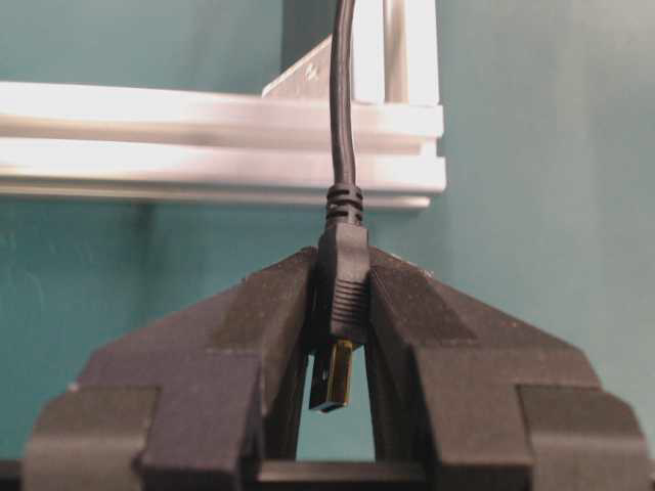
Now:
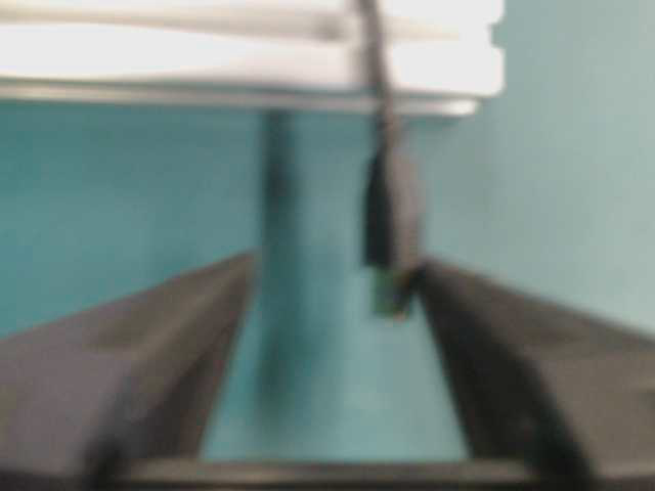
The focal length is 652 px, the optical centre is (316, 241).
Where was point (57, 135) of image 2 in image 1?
[92, 225]
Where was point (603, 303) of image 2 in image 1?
hidden
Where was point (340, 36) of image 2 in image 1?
[321, 146]
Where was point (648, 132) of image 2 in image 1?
[573, 221]
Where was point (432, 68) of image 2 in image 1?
[393, 170]
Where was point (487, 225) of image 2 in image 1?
hidden
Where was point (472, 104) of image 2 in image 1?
[427, 199]
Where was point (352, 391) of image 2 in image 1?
[335, 439]
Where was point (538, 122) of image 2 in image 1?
[483, 213]
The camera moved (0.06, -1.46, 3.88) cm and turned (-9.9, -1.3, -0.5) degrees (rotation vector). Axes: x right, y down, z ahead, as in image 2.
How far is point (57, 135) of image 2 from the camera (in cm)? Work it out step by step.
In image 1: (92, 225)
Lens distortion: small
Corrected for the turn = (92, 225) rotated by (9.9, 1.3, 0.5) degrees = (105, 109)
Parallax in x = 105 − 57 = 48 px
Pixels from centre = 105 − 316 = -211 px
Depth = (focal length × move right − pixels from centre × move ahead) / parallax = (652 × 0.06 − (-211) × 3.88) / 48 = (39.12 − (-818.68)) / 48 = 857.8 / 48 = 17.9 cm
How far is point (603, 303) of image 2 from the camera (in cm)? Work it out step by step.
In image 1: hidden, so can't triangulate
Depth by eye ≈ 19.5 cm
